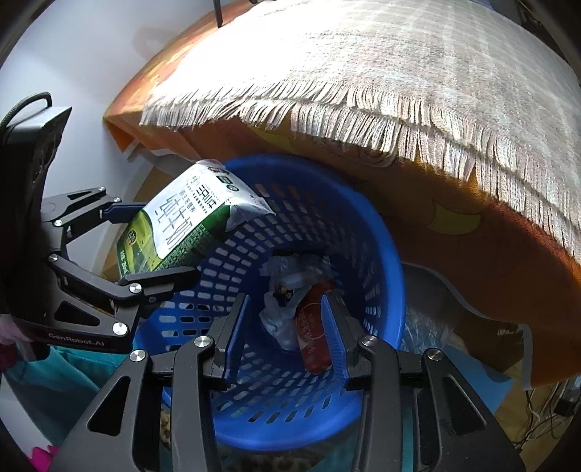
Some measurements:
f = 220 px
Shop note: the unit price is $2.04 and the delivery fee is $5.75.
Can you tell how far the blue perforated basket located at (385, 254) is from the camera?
About 12.5 centimeters.
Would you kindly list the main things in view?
Black grippers, blue basket, green and white package, red wrapper, clear plastic, fringed beige cloth, orange-brown cloth
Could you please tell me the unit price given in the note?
$2.04
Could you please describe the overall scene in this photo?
A black robotic gripper holds a green and white package near a blue perforated basket that has a red item and clear plastic inside. Above the basket is a surface draped with an orange-brown cloth and a fringed beige cloth. A second black gripper reaches in from the left.
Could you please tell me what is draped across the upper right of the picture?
A beige cloth with a fringed edge
